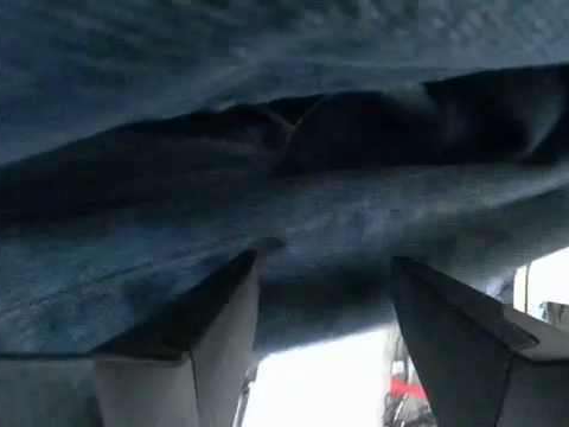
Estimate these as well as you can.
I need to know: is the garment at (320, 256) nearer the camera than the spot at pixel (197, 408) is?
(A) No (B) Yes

(A)

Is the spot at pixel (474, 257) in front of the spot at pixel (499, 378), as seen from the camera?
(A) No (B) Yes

(A)

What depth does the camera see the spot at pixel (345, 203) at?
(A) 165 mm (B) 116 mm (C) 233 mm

(B)

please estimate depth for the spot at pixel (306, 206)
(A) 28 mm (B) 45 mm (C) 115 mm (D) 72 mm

(C)

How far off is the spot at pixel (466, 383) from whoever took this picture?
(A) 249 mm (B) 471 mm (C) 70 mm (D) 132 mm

(C)

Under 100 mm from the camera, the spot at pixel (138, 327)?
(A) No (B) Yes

(B)

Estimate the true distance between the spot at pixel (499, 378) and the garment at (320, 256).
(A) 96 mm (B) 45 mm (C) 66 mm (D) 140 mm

(C)

